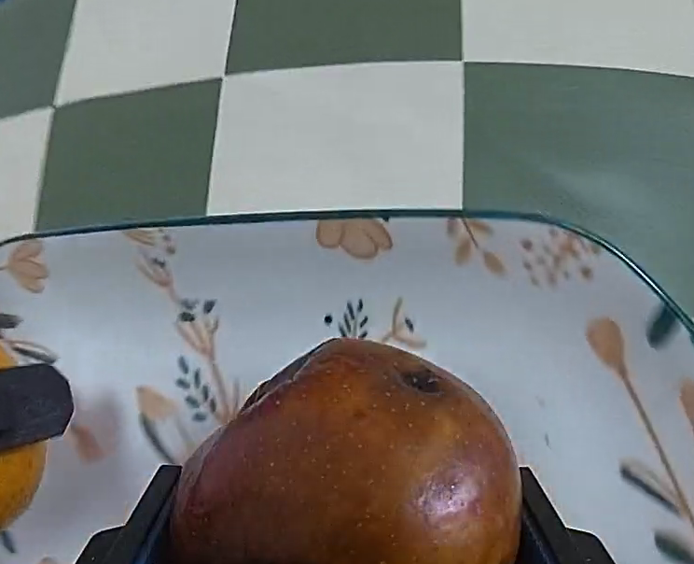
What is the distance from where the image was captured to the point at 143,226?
6.04 inches

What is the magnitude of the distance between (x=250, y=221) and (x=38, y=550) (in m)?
0.149

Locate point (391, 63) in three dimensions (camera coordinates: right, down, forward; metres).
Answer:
(0.014, -0.068, 0.170)

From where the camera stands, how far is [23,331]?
0.182m

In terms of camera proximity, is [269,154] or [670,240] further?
[269,154]

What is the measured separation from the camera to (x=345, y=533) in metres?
0.073

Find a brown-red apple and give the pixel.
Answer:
(348, 521)

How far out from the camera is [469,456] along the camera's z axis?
0.081m

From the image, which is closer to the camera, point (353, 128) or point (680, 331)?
point (680, 331)

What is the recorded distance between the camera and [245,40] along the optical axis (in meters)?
0.185

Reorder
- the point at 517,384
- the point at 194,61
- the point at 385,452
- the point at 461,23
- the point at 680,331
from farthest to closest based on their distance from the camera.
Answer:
the point at 194,61, the point at 461,23, the point at 517,384, the point at 680,331, the point at 385,452

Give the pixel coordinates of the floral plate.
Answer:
(534,292)

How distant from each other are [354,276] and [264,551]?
0.269 feet

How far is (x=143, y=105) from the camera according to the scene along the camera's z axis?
19.3cm

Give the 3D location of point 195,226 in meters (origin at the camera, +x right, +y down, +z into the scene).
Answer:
(-0.040, -0.015, 0.149)

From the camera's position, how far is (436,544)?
0.241 ft

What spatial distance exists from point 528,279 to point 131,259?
0.110 meters

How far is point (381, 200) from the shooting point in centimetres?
16.6
